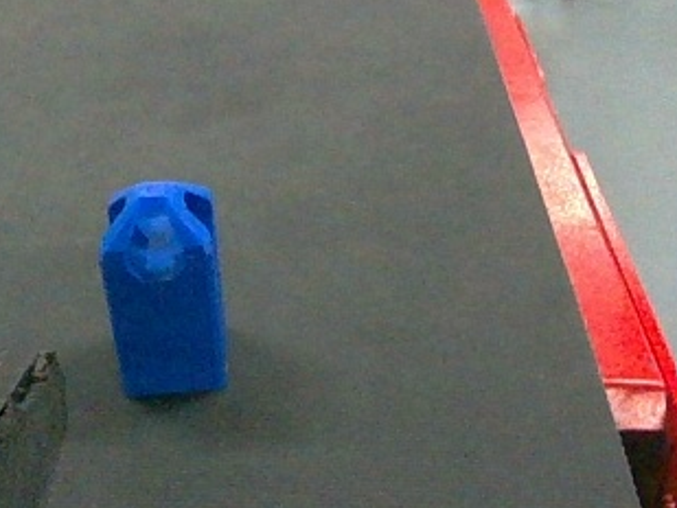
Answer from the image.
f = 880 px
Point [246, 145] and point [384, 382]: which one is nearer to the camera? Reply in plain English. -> Point [384, 382] is the nearer one.
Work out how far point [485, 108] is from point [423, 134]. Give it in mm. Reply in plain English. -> Best guess: 70mm.
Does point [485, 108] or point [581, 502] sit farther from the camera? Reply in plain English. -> Point [485, 108], I'd say.
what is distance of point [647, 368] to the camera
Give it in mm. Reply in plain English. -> Looks like 431mm.
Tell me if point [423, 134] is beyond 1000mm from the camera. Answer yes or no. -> No
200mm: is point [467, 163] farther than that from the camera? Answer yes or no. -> Yes
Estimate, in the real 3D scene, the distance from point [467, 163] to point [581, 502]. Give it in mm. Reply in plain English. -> roughly 279mm
